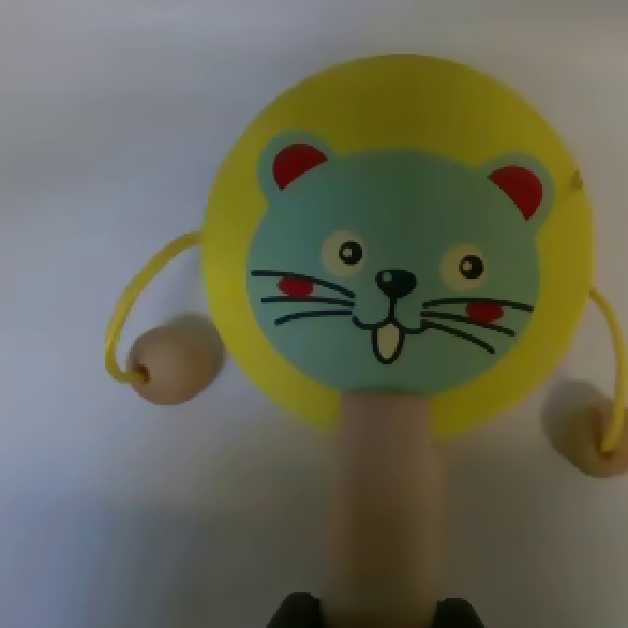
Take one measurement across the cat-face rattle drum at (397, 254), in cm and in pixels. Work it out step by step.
Actual span ≈ 4.4 cm
Opposite edges: (375, 388), (430, 58)
Span in pixels = √((430 − 375)² + (388 − 58)²) = 335 px
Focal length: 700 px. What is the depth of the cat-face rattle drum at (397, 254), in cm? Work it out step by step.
Distance from the camera = focal length × actual span / span in pixels = 700 × 4.4 / 335 = 9.2 cm
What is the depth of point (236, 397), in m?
0.109
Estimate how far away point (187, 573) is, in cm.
10.3
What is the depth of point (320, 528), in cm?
10.5
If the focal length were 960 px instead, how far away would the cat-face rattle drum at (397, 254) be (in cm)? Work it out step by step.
Distance from the camera = focal length × actual span / span in pixels = 960 × 4.4 / 335 = 12.6 cm
